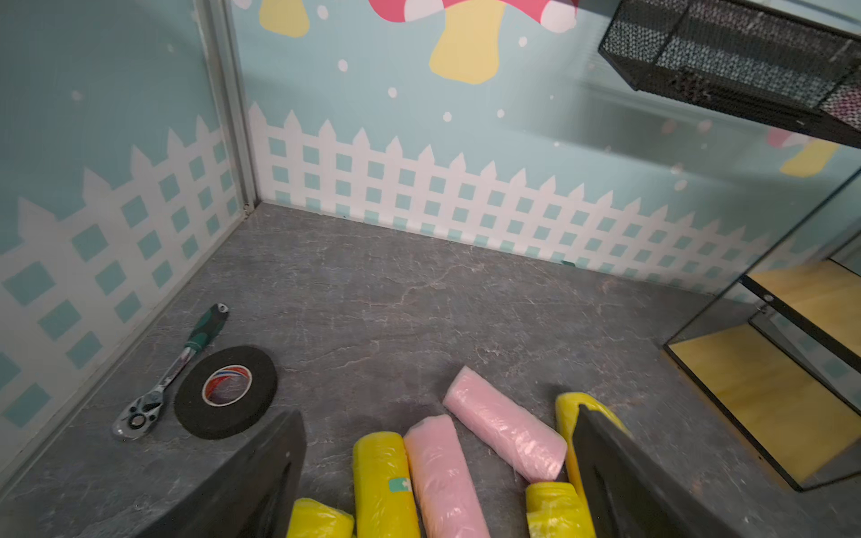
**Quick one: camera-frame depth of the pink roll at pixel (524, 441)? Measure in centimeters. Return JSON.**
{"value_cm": 31.7}

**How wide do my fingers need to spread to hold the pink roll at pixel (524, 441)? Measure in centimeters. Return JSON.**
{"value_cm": 5.2}

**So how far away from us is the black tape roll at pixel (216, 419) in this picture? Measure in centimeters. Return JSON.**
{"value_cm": 29.0}

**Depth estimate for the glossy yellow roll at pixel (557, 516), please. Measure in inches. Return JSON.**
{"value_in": 10.7}

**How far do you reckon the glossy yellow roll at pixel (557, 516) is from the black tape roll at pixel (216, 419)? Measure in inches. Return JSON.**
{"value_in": 13.0}

